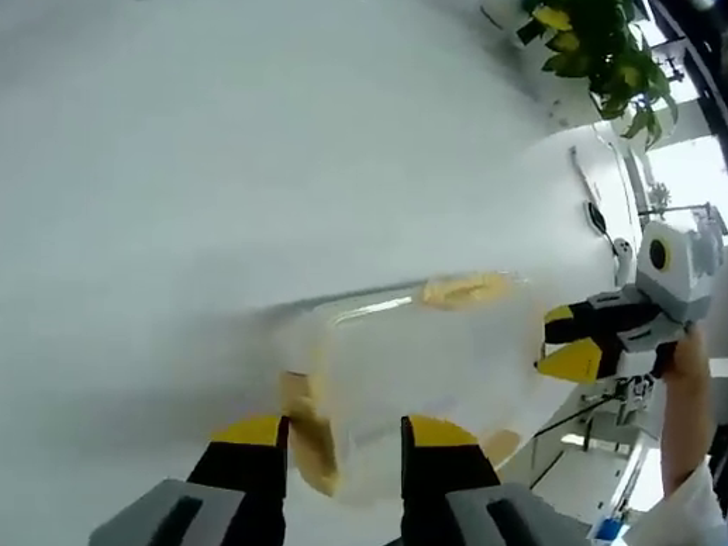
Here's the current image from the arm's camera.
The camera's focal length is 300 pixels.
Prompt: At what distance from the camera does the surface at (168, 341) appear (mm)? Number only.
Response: 142

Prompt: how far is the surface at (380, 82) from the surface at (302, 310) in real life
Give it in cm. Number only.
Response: 21.4

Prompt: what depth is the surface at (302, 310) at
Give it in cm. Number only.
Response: 18.3

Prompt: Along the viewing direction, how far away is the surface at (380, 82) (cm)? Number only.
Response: 23.5

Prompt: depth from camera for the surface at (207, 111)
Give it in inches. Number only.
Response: 6.4

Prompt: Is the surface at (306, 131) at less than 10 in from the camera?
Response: yes

